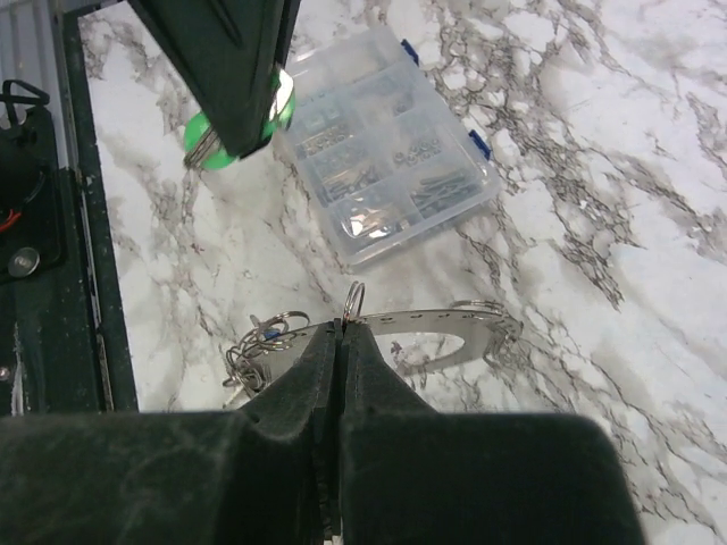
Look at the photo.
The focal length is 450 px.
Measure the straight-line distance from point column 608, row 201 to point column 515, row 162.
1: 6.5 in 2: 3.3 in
2
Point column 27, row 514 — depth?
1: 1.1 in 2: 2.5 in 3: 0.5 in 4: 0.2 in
1
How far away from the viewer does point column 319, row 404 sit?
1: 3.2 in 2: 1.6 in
1
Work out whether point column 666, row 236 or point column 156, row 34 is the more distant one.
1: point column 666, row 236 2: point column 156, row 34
1
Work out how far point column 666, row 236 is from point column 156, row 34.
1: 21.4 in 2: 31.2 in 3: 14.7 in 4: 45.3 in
3
